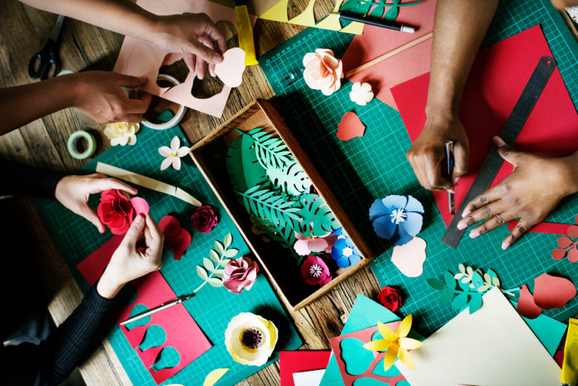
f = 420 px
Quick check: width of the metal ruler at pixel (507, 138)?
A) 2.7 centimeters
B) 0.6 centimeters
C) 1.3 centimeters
A
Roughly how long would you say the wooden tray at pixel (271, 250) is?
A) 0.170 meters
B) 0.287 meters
B
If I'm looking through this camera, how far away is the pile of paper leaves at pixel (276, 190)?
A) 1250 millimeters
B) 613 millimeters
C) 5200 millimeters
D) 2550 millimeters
B
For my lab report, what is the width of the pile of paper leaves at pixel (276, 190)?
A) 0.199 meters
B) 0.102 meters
B
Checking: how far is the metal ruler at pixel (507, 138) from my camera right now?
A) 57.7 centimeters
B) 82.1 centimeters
A
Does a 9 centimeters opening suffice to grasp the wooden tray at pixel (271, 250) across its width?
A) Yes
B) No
B
